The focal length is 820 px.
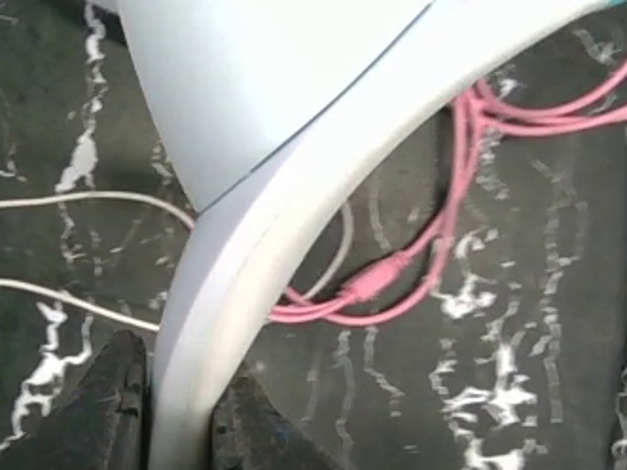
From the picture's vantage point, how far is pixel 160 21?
106mm

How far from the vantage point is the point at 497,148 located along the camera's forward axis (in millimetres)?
411

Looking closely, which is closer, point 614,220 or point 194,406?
point 194,406

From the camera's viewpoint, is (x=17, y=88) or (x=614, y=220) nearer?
(x=17, y=88)

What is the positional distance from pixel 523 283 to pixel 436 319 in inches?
1.83

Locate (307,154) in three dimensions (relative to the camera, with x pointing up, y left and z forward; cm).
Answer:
(1.0, 0.1, 10.2)

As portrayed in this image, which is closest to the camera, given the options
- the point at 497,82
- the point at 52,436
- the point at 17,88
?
the point at 52,436

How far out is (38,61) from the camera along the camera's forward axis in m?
0.362

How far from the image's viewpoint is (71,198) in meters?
0.363

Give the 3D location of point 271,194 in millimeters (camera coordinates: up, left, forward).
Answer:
(5, 5, 102)

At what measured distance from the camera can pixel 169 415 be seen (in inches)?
4.17

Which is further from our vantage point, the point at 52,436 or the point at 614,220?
the point at 614,220

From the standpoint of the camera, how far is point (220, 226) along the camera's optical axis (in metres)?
0.106

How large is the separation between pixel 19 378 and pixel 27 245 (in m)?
0.061

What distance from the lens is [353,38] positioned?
0.336ft

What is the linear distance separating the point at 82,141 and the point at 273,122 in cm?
28.3

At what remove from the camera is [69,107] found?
0.365 meters

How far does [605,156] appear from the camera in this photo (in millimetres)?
422

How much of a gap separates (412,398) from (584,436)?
89 mm

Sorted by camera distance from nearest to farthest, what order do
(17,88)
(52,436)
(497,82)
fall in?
1. (52,436)
2. (17,88)
3. (497,82)

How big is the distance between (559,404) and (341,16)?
0.353 meters

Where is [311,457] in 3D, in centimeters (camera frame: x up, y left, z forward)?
(-2.5, 0.0, 9.2)

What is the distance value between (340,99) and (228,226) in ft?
0.069
